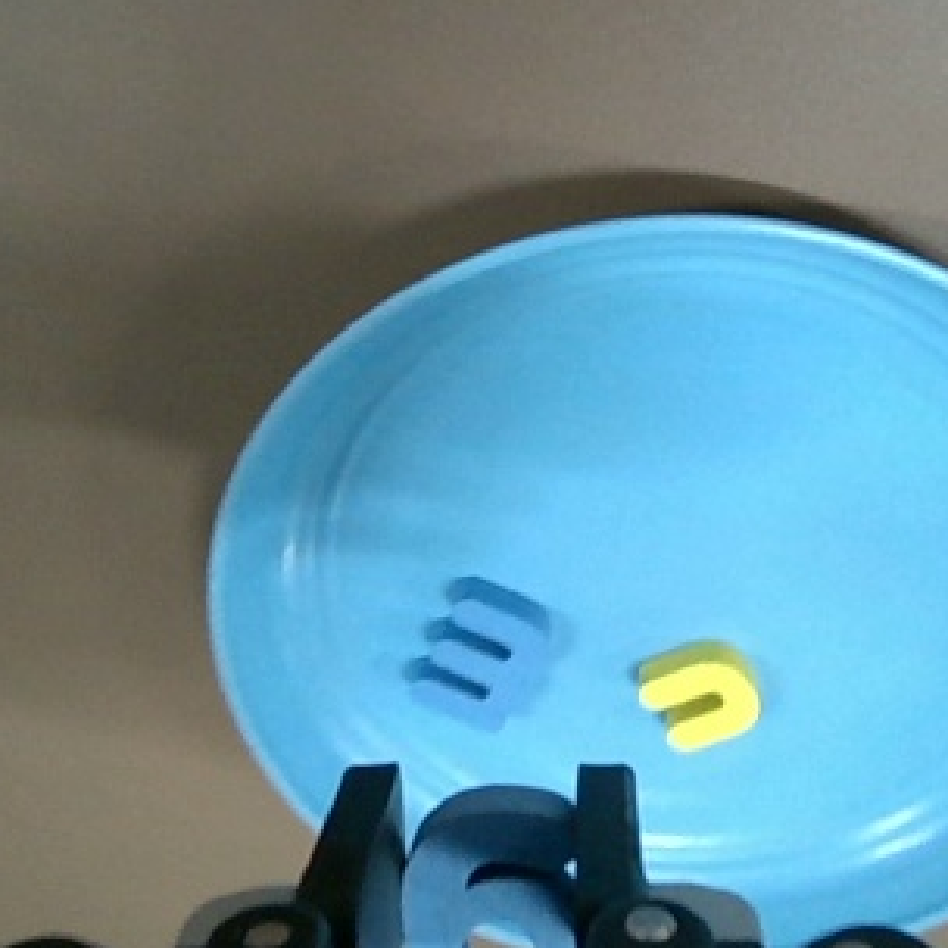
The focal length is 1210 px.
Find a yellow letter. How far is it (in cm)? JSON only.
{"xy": [693, 703], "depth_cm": 27.4}
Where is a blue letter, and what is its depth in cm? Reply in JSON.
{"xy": [494, 896], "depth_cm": 14.4}
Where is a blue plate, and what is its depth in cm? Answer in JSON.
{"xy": [874, 444], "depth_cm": 23.8}
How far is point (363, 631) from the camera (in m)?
0.267
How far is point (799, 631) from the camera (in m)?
0.263
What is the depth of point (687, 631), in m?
0.265
